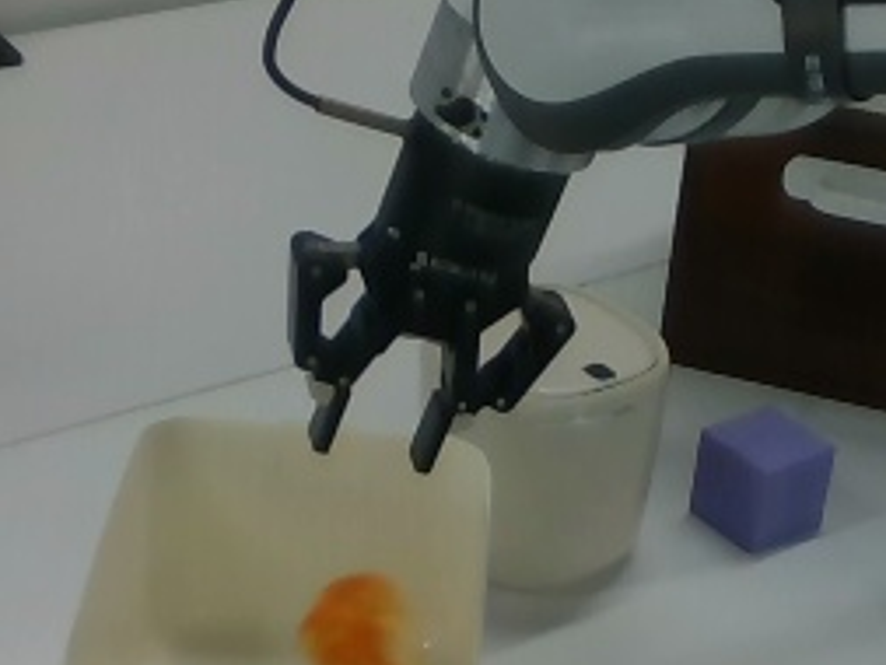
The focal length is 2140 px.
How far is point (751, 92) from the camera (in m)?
0.734
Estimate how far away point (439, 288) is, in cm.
97.3
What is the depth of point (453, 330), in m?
0.988
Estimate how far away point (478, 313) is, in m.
0.976
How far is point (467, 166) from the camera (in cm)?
91.7
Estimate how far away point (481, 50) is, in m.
0.780
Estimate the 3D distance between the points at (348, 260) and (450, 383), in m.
0.082
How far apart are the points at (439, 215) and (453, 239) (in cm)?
1.2
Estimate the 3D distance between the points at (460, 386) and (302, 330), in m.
0.082
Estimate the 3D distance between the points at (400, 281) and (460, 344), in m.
0.043
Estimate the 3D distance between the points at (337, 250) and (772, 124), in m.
0.218
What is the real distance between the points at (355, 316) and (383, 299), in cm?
2.8
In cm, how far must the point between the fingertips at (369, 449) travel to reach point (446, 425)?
4.1
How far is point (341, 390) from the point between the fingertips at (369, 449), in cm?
4.6
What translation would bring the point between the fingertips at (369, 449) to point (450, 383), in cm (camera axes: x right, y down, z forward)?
4.0, -3.1, -2.5
